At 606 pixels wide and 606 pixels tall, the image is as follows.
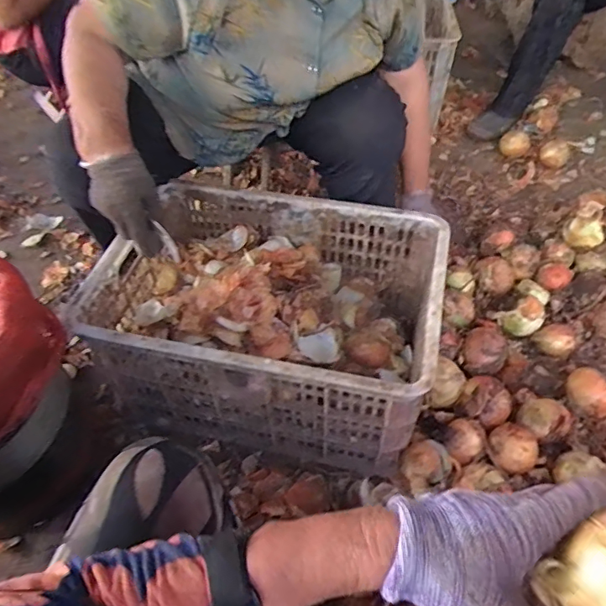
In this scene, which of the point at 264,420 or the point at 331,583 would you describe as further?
the point at 264,420

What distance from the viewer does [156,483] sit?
408 millimetres

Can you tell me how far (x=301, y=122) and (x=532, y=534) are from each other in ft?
2.459

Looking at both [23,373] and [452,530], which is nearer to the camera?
[452,530]

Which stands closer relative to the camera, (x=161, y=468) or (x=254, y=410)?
(x=161, y=468)

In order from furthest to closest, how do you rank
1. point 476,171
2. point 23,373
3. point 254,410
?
point 476,171 → point 254,410 → point 23,373

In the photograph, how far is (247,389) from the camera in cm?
73.6

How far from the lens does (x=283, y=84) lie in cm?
78.8

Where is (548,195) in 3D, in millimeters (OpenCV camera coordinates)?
(628, -274, 1282)

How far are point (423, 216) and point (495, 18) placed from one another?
4.877 ft

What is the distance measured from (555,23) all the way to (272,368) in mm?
1195

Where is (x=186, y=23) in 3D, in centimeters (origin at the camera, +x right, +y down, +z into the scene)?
(-16.4, -39.4, 70.7)

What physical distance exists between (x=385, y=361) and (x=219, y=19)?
59.0 cm

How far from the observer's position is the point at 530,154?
4.367ft

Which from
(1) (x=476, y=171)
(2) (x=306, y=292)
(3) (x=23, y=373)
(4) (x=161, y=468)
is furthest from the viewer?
(1) (x=476, y=171)

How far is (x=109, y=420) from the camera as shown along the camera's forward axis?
0.896 meters

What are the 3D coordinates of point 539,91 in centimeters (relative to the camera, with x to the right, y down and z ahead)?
(68.3, -61.3, 144.9)

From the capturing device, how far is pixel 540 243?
110.8 cm

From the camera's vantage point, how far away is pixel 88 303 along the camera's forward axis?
2.469ft

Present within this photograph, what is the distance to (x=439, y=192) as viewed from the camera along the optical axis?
1.291 m

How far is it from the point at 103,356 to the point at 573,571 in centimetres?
68.3

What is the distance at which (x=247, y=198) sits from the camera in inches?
35.17

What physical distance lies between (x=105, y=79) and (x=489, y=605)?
791 mm
